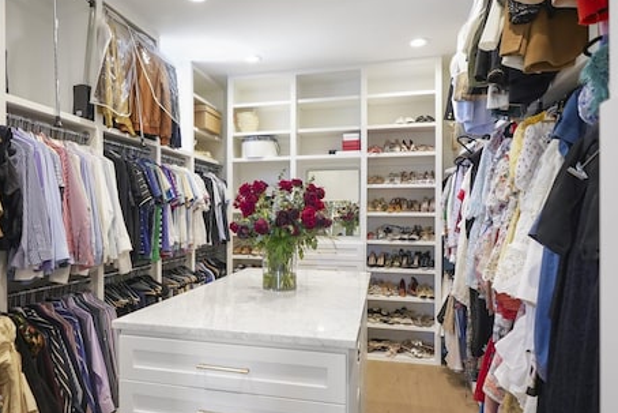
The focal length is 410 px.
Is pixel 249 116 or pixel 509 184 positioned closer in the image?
pixel 509 184

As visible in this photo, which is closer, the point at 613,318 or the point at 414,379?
the point at 613,318

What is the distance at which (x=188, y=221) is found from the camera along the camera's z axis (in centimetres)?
330

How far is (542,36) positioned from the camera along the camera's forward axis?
134cm

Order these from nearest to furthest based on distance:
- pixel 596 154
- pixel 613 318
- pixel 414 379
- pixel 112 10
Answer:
pixel 613 318
pixel 596 154
pixel 112 10
pixel 414 379

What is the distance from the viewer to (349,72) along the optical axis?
422 cm

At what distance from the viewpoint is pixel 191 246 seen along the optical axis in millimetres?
3353

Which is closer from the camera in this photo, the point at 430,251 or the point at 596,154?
the point at 596,154

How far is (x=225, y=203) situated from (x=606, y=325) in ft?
11.7

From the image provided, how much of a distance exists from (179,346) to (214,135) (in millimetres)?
3336

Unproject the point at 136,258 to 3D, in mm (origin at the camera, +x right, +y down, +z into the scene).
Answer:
(-1184, 357, 2739)

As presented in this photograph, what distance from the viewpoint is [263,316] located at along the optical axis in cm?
138

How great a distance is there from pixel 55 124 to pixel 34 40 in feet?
2.62

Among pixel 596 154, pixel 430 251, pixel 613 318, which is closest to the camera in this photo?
pixel 613 318

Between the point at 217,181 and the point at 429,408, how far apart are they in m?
2.53

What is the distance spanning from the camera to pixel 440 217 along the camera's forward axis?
367 cm

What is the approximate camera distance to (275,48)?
361 cm

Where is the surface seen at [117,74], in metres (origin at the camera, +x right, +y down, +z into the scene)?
(-1.24, -0.85, 2.64)

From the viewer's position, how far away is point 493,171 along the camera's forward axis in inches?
74.1

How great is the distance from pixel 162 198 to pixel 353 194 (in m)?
2.03

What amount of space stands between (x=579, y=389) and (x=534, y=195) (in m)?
0.66

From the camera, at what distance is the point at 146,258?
276 centimetres

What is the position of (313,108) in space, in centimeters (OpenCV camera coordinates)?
(4, -103, 444)
